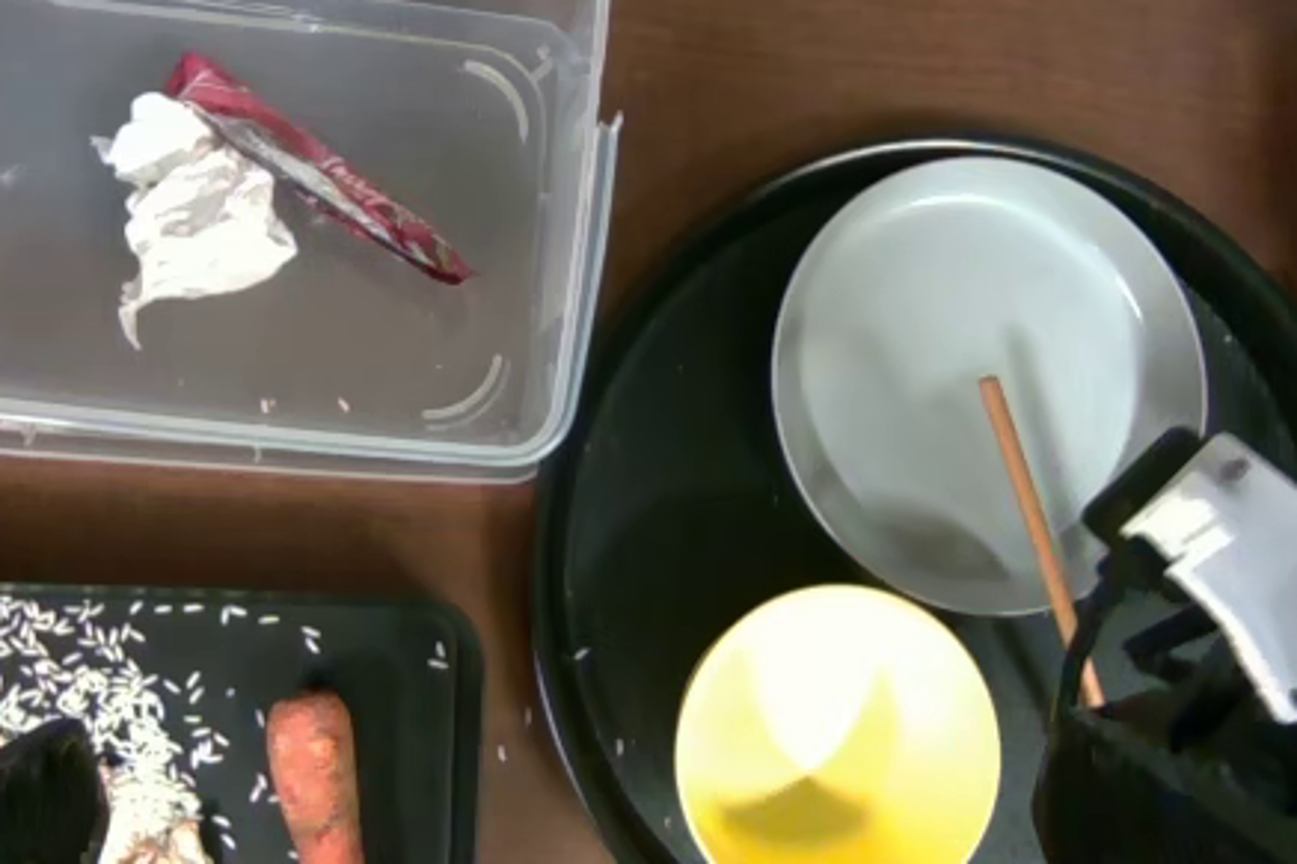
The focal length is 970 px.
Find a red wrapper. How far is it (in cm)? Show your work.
Pixel: (256, 129)
Opposite edges: (177, 70), (461, 280)
Size in the image = √((461 − 177)² + (280 − 70)²) = 353 px
Actual size ≈ 13.0 cm
Depth = focal length × actual size ÷ size in the image = 970 × 13.0 ÷ 353 = 35.7 cm
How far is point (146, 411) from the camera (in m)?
0.37
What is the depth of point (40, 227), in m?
0.37
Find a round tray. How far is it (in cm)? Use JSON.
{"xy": [678, 532], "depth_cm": 38.9}
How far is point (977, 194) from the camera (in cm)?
40.7
